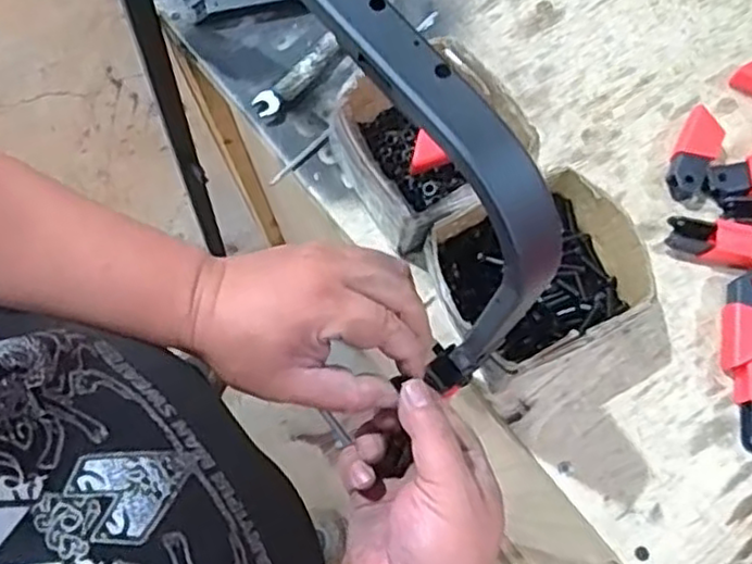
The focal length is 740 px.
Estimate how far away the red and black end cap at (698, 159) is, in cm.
69.2
